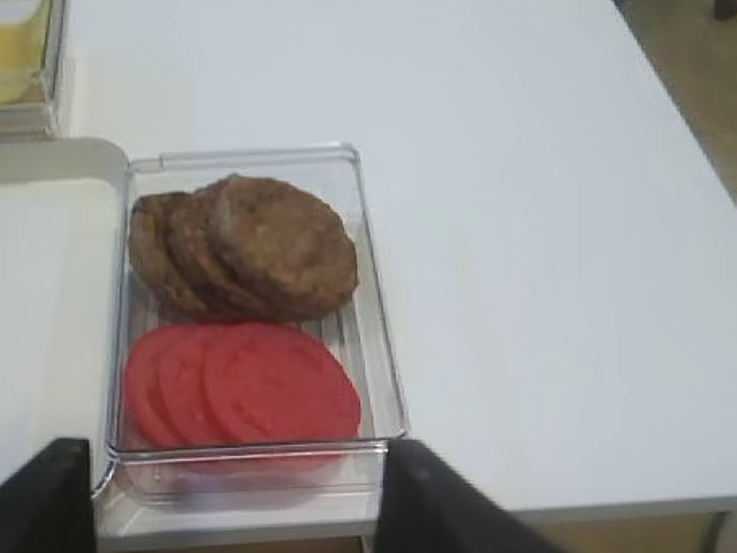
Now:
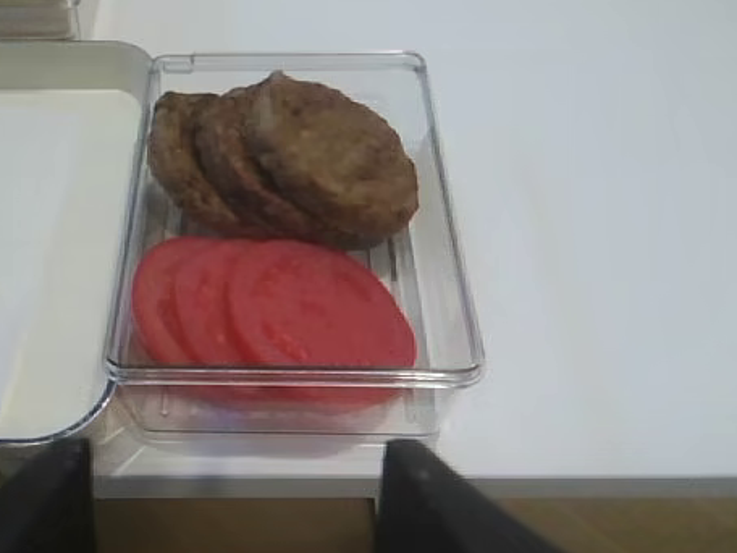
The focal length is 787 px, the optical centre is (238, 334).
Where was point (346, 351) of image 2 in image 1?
[303, 418]
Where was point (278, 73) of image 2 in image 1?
[235, 175]
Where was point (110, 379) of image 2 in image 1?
[111, 460]
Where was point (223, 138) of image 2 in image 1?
[191, 239]
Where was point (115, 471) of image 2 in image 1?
[119, 531]
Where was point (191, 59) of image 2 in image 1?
[160, 162]
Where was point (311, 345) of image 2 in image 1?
[274, 416]
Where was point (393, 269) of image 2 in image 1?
[341, 335]
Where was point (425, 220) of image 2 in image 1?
[366, 293]
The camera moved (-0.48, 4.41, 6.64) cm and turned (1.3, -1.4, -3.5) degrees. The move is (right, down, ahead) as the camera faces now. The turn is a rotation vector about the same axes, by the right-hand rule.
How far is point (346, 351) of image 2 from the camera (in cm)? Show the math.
Same point in image 1: (303, 418)
Lens distortion: small
Corrected for the turn = (303, 418) rotated by (-1.3, 1.4, 3.5) degrees = (317, 441)
Parallax in y = 441 - 351 = 90 px
Pixels from centre = 441 - 334 = 107 px
Depth = (focal length · move down - pixels from centre · move ahead) / parallax = (787 · 4.41 - 107 · 6.64) / 90 = (3470.67 - 710.48) / 90 = 2760.19 / 90 = 30.7 cm
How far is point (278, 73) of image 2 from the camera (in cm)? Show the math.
Same point in image 1: (235, 175)
Lens distortion: small
Corrected for the turn = (235, 175) rotated by (-1.3, 1.4, 3.5) degrees = (263, 194)
Parallax in y = 194 - 73 = 121 px
Pixels from centre = 194 - 334 = -140 px
Depth = (focal length · move down - pixels from centre · move ahead) / parallax = (787 · 4.41 - (-140) · 6.64) / 121 = (3470.67 - (-929.6)) / 121 = 4400.27 / 121 = 36.4 cm
